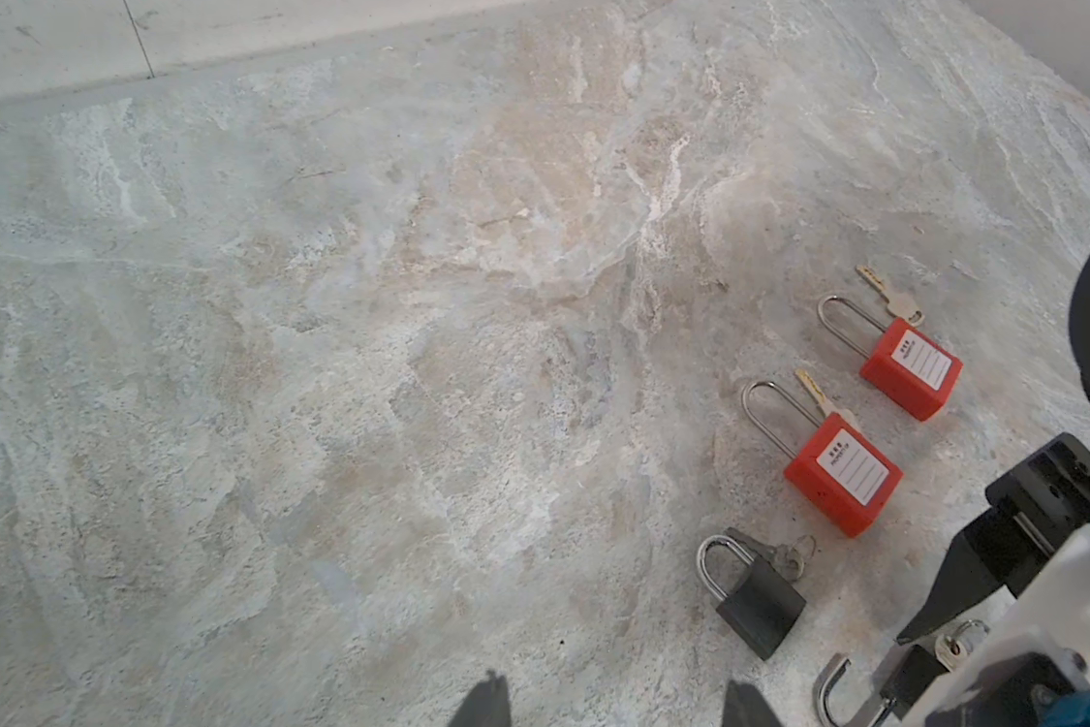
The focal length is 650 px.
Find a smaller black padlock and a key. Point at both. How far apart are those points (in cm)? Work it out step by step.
Smaller black padlock: at (759, 608), depth: about 28.5 cm
Key: at (901, 305), depth: about 42.5 cm
Offset across the image: about 18.0 cm
Depth offset = 42.5 - 28.5 = 14.0 cm
Total distance = sqrt(offset across the image^2 + depth offset^2) = sqrt(18.0^2 + 14.0^2) = 22.8 cm
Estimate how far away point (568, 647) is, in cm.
27.1
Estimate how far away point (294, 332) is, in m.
0.32
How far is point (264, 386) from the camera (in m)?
0.31
